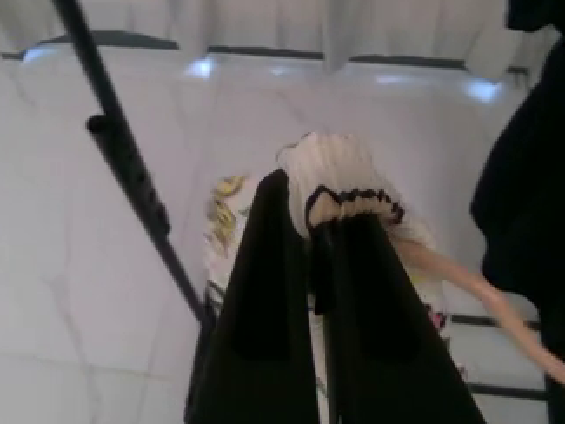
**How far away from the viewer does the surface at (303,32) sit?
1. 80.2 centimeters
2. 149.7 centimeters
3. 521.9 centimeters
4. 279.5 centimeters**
2.

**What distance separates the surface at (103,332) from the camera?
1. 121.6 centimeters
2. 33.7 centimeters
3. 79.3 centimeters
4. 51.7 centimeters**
1.

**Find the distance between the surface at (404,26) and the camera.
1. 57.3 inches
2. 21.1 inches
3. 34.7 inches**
1.

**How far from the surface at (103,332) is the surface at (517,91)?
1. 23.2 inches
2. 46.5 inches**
2.

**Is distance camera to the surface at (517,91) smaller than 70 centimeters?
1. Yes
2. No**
2.

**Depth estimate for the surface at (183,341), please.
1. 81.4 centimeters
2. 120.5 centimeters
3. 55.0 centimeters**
2.

